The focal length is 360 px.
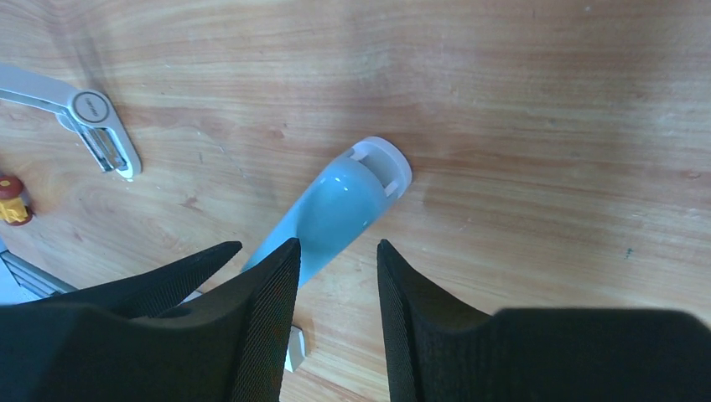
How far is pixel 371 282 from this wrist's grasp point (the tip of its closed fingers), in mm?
60

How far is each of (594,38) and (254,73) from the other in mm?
140

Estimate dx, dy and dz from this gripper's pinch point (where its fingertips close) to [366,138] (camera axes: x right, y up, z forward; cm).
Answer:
(1.2, 4.5, 0.5)

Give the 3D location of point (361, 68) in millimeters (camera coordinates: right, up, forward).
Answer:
(4, 53, 147)

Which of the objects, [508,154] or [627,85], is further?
[508,154]

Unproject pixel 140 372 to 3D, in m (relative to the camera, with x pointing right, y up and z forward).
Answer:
(-0.025, -0.021, 0.043)

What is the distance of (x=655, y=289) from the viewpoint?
0.418 ft

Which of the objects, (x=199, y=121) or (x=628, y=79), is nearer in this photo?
(x=628, y=79)

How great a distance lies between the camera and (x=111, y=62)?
0.233 m

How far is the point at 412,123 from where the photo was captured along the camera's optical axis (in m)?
0.147

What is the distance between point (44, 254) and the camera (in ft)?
1.746

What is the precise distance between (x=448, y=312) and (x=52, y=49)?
334 millimetres

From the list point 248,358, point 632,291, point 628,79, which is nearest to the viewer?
point 248,358

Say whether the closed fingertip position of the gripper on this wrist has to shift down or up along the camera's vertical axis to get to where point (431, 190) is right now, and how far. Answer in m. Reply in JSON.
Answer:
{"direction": "up", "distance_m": 0.023}

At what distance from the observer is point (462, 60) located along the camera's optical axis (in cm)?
12.7

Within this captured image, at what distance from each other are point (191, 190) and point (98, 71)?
0.338 feet

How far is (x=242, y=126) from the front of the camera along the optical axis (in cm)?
19.7

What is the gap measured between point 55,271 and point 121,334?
664 mm

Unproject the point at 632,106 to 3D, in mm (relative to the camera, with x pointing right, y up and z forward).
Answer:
(85, 28, 108)

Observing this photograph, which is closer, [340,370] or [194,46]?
[194,46]

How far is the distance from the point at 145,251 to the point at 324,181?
11.14 inches

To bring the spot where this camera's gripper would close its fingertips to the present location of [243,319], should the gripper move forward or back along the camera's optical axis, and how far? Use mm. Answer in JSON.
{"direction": "back", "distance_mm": 77}

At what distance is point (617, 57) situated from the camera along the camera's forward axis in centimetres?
10.5

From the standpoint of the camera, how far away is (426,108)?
14.1 cm

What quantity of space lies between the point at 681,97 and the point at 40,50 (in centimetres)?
38.3

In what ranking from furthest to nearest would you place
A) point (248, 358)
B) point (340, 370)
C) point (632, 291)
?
point (340, 370) → point (632, 291) → point (248, 358)

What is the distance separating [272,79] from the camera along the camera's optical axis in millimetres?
173
